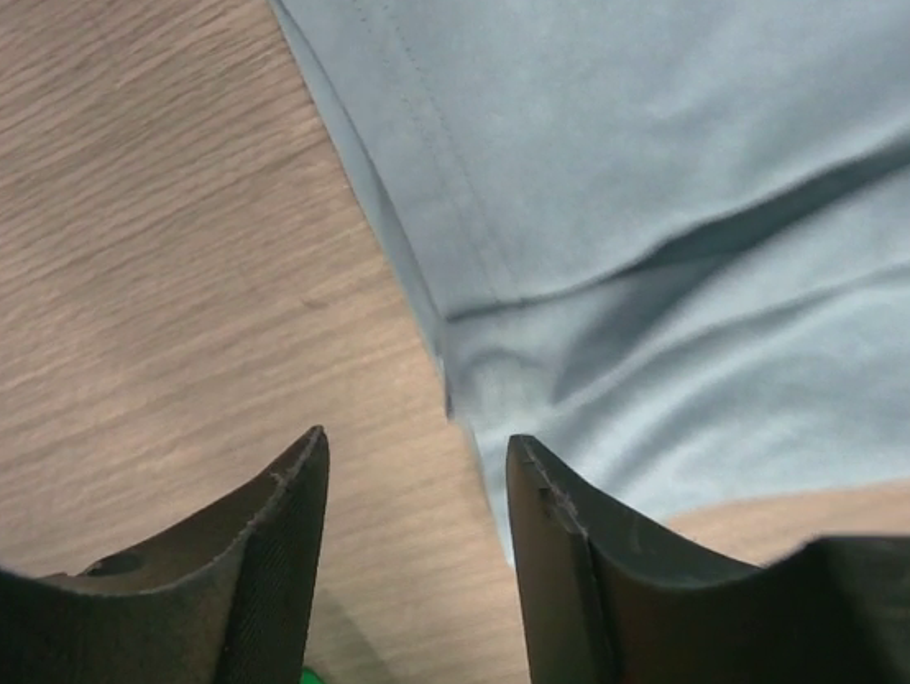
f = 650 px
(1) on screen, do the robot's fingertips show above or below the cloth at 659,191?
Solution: Below
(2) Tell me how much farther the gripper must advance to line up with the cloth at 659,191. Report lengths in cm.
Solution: Around 7.2 centimeters
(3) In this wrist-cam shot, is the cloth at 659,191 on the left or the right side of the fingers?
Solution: Right
